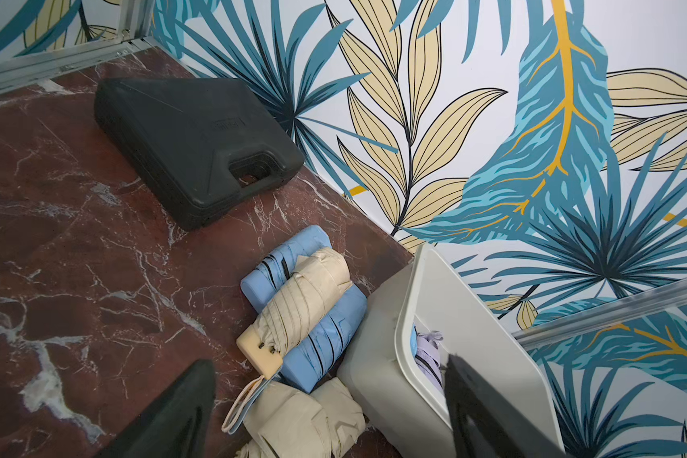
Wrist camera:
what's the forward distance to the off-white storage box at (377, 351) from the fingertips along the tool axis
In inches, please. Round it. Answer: 6 inches.
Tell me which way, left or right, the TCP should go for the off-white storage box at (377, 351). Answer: Right.
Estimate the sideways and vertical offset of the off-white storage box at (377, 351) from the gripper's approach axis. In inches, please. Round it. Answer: 2 inches to the right / 7 inches down.
